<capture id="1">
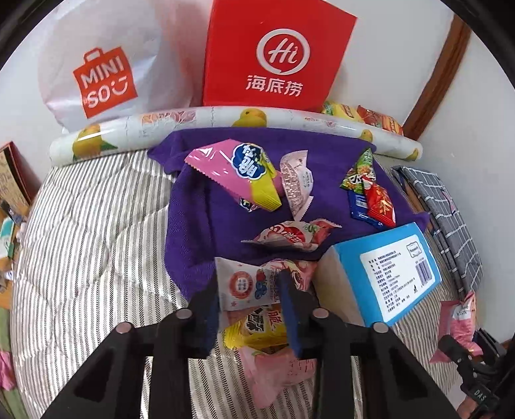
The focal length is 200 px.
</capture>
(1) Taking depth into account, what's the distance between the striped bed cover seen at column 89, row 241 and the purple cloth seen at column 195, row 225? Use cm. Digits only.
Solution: 13.1
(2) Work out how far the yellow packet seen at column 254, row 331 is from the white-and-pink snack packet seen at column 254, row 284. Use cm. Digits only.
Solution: 4.6
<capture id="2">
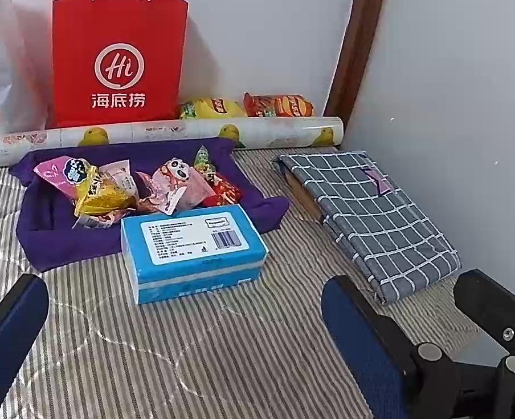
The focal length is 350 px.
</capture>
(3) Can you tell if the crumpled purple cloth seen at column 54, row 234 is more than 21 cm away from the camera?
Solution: yes
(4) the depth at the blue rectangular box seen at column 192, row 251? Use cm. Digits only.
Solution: 37.7
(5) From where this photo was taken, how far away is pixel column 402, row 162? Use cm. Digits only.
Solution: 79.3
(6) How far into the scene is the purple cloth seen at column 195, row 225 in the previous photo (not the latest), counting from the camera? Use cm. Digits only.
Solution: 18.1
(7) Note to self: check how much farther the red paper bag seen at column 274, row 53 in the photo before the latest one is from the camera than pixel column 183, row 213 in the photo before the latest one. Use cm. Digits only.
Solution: 7.4
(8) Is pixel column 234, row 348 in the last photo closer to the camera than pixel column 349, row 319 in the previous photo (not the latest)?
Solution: no
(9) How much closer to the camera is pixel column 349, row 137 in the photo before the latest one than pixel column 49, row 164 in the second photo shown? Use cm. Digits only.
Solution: 7.3
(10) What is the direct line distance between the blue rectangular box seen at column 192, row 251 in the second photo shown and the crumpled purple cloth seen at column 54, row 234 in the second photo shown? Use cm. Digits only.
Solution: 16.7
